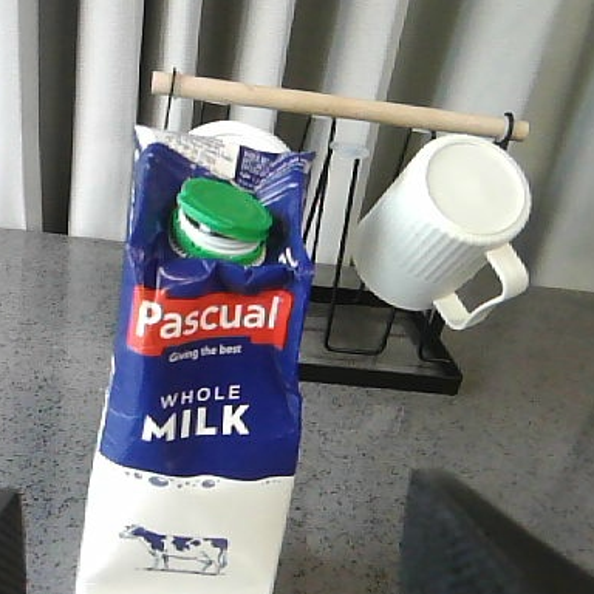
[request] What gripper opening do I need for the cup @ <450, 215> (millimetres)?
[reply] Around 98 mm across.
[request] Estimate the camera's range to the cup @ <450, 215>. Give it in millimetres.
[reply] Approximately 436 mm.
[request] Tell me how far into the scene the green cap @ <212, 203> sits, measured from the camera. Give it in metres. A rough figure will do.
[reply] About 0.23 m.
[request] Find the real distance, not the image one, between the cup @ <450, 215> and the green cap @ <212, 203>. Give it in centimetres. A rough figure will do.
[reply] My estimate is 25 cm.
